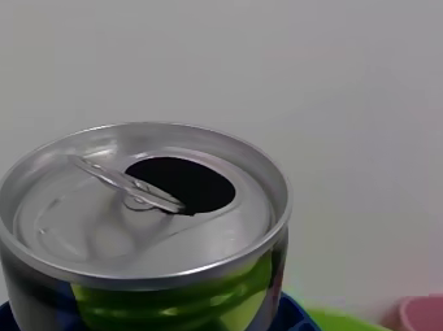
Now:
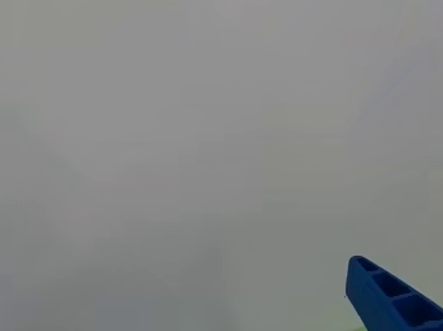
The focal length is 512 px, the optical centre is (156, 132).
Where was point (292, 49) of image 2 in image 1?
[251, 115]
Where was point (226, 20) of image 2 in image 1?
[220, 92]
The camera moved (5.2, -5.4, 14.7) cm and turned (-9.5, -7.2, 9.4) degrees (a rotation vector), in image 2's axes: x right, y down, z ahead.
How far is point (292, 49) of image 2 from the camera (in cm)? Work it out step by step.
Match in image 1: (251, 115)
Lens distortion: small
Without the rotation = (251, 115) rotated by (9.5, 7.2, -9.4) degrees = (311, 5)
Parallax in y = 5 - 49 = -44 px
Pixels from centre = 5 - 132 = -127 px
Depth = (focal length * move down - pixels from centre * move ahead) / parallax = (512 * (-5.4) - (-127) * 14.7) / (-44) = (-2764.8 - (-1866.9)) / (-44) = -897.9 / (-44) = 20.4 cm
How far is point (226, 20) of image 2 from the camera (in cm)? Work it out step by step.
Match in image 1: (220, 92)
Lens distortion: small
Without the rotation = (220, 92) rotated by (9.5, 7.2, -9.4) degrees = (274, -13)
Parallax in x = 274 - 226 = 48 px
Pixels from centre = 274 - 156 = 118 px
Depth = (focal length * move right - pixels from centre * move ahead) / parallax = (512 * 5.2 - 118 * 14.7) / 48 = (2662.4 - 1734.6) / 48 = 927.8 / 48 = 19.3 cm
